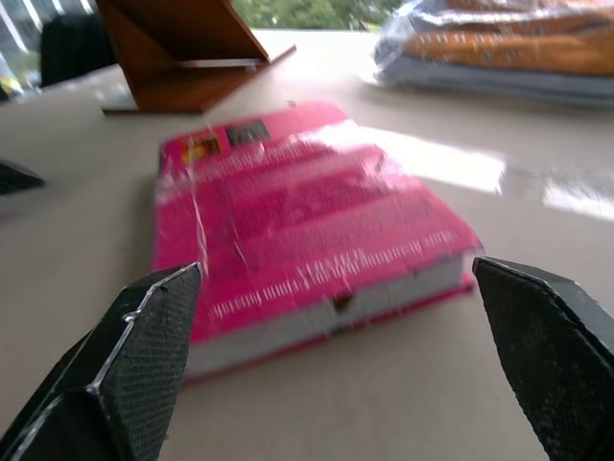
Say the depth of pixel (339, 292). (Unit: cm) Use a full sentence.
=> Along the camera's viewing axis, pixel (339, 292) is 14.4 centimetres out.
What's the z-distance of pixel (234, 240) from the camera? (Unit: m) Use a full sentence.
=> The distance from the camera to pixel (234, 240) is 0.174 metres.
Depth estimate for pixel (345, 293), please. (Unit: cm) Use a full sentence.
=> Measured from the camera, pixel (345, 293) is 14.5 centimetres away.
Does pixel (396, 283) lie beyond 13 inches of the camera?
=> No
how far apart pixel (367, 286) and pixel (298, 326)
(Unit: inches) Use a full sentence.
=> The direct distance between pixel (367, 286) and pixel (298, 326) works out to 1.2 inches.
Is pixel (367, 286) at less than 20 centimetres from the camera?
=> Yes
